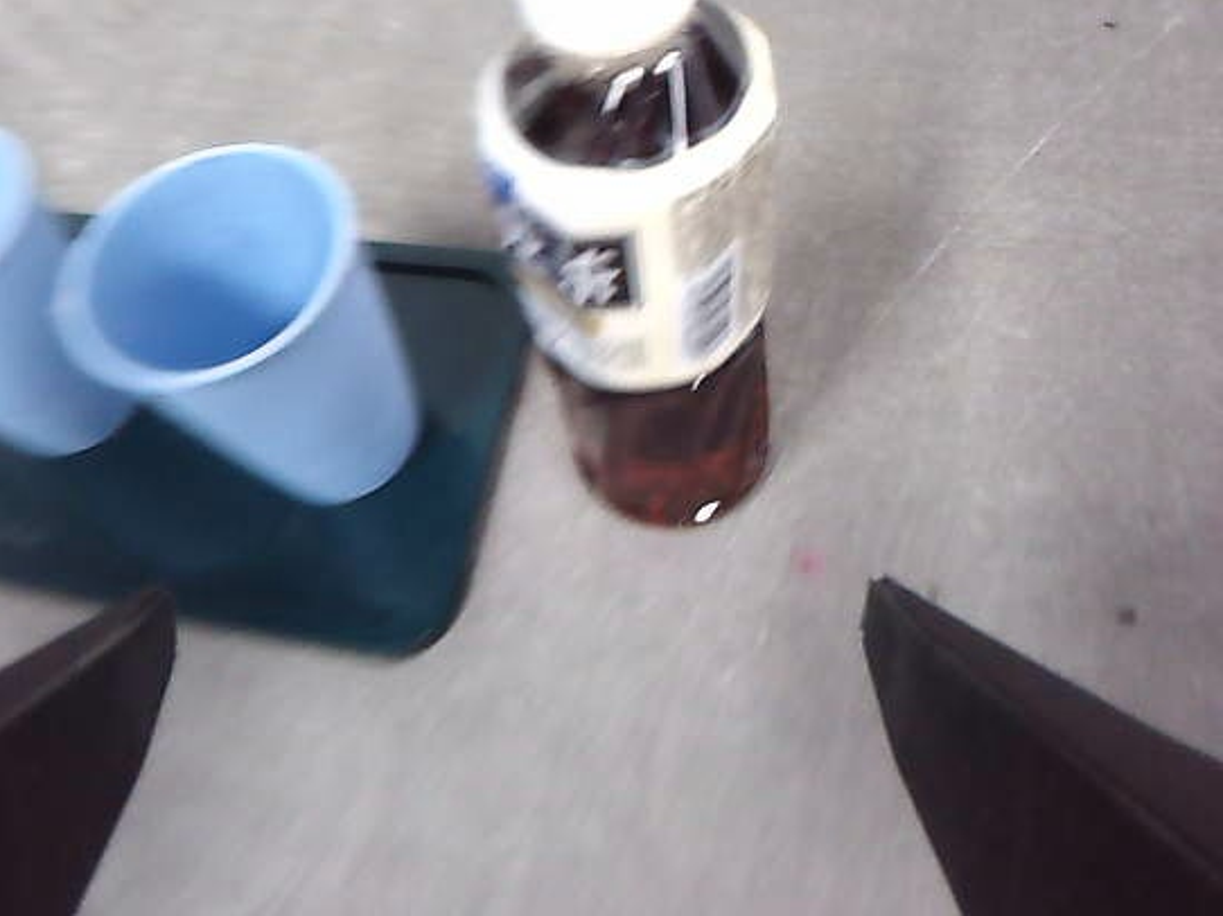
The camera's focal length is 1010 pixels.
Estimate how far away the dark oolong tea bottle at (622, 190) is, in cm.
20.6
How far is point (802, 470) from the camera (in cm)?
33.7
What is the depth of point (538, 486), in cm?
35.1
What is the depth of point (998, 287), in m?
0.355
